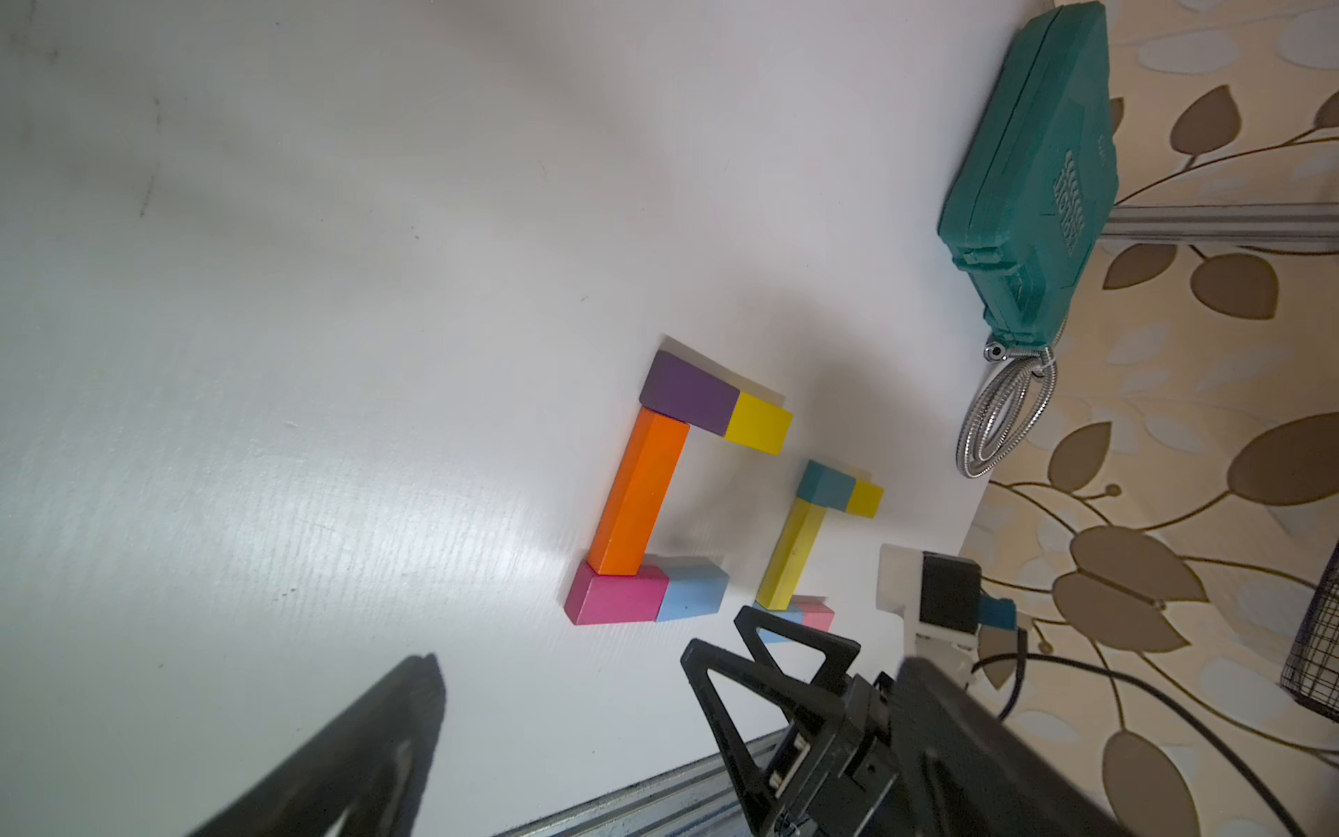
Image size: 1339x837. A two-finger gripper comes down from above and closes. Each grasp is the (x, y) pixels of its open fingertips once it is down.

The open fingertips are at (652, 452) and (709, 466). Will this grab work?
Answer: No

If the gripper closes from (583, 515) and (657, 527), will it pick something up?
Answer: Yes

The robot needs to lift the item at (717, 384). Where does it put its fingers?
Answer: [[575, 514], [665, 525]]

